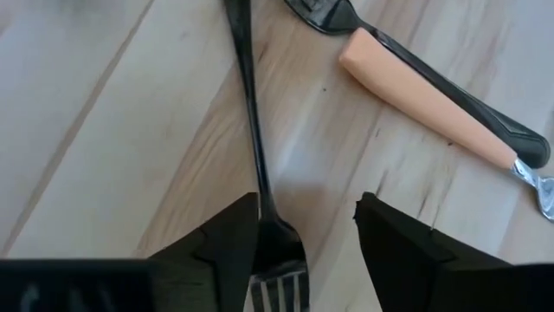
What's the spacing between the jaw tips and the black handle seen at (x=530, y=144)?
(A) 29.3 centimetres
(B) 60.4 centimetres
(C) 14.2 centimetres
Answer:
C
